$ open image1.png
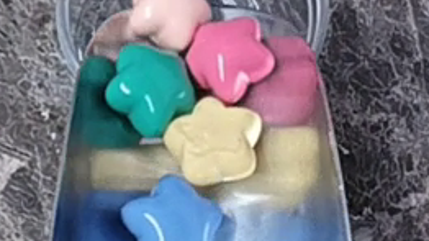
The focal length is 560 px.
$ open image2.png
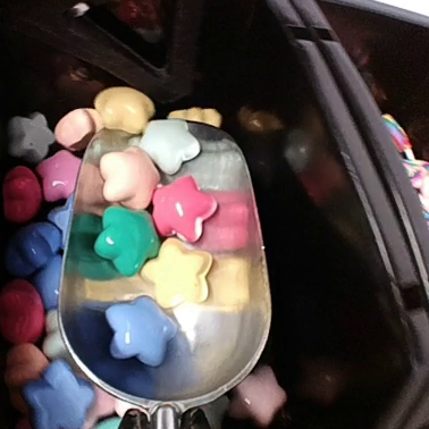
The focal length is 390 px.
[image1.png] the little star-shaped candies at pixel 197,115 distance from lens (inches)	5.2
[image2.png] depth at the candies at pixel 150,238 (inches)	5.1
